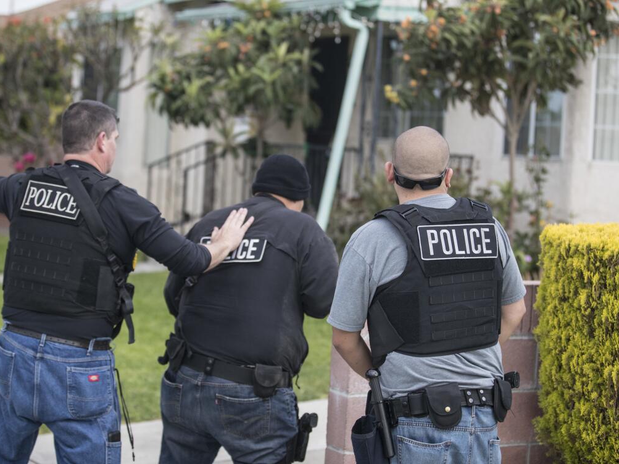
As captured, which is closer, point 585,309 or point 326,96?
point 585,309

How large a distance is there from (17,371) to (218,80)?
766 centimetres

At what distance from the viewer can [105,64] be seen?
486 inches

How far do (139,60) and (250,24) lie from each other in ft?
11.2

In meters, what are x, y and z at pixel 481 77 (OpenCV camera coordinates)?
(1.77, -1.59, 9.30)

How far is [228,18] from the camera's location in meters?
11.4

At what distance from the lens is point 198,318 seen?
12.9 ft

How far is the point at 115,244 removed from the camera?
3.66m

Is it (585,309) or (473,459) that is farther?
(585,309)

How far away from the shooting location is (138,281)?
430 inches

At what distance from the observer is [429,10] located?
9157mm

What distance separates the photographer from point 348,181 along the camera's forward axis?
11.7 metres

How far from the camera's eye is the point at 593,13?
29.9 ft

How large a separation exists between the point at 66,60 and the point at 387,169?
35.4 ft

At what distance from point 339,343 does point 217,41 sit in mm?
7973

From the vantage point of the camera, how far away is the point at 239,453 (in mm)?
3768

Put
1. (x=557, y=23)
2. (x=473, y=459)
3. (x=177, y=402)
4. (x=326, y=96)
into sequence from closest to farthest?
(x=473, y=459), (x=177, y=402), (x=557, y=23), (x=326, y=96)

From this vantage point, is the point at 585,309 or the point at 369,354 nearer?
the point at 369,354

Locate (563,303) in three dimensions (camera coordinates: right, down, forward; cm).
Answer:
(119, 34, 422)

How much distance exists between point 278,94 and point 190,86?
3.45 feet

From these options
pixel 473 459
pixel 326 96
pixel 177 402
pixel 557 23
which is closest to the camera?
pixel 473 459

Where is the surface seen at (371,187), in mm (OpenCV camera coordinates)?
(667, -484, 9751)

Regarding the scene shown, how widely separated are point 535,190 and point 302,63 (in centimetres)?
307
